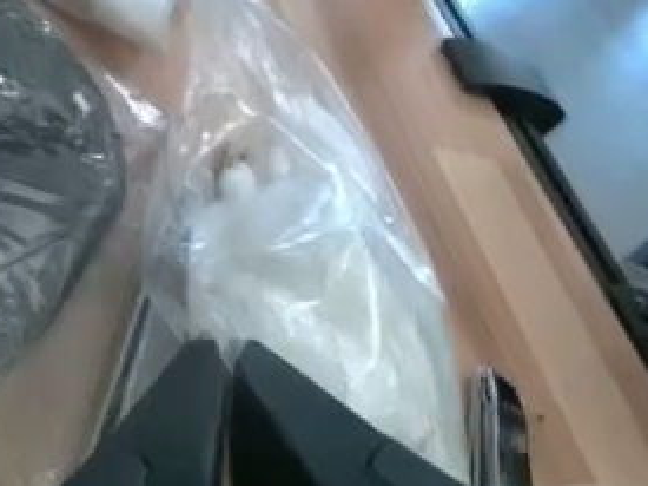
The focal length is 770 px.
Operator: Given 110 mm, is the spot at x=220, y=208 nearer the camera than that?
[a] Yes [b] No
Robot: b
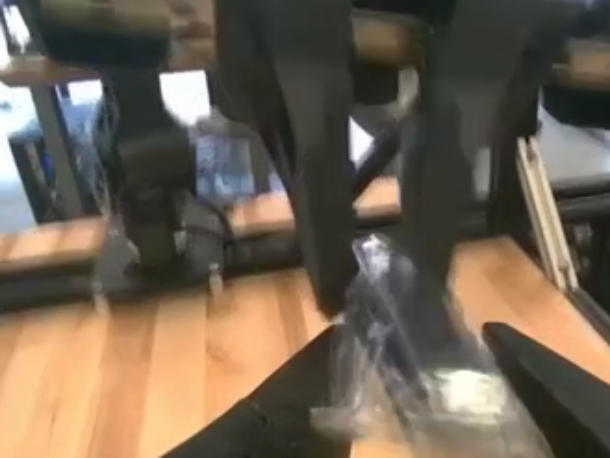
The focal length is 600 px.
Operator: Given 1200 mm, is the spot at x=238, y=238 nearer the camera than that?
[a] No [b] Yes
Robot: b
